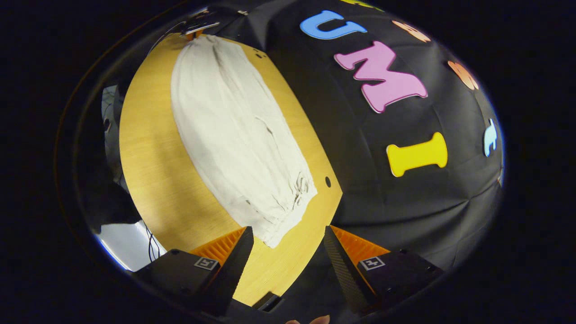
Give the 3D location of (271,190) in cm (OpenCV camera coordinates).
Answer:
(-3.9, 6.4, 32.0)

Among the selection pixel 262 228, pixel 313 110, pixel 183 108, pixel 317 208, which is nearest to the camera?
pixel 183 108

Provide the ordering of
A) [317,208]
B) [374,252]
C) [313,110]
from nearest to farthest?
[374,252]
[317,208]
[313,110]

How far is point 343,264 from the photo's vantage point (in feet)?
0.23

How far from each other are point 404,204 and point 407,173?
0.19 m

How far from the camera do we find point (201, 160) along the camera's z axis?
0.686 feet

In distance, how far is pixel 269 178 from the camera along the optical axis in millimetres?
327

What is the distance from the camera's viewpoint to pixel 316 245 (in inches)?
14.99

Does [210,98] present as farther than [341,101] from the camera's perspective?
No

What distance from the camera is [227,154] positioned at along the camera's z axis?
255mm

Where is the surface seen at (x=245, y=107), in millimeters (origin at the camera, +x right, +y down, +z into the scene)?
(-114, -173, 339)

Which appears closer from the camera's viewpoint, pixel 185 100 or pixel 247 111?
pixel 185 100

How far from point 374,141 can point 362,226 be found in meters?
0.49

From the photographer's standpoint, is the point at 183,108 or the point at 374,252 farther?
the point at 183,108

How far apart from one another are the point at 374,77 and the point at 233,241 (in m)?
0.74

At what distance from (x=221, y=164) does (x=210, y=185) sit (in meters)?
0.05

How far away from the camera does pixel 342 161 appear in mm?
690

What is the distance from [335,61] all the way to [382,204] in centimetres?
84.0

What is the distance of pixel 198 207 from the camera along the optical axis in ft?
0.60

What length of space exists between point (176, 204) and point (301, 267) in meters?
0.35

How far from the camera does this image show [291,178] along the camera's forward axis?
39.8 cm

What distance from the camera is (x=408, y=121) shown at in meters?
0.42

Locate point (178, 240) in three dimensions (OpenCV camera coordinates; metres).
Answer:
(-0.157, 0.120, 0.132)
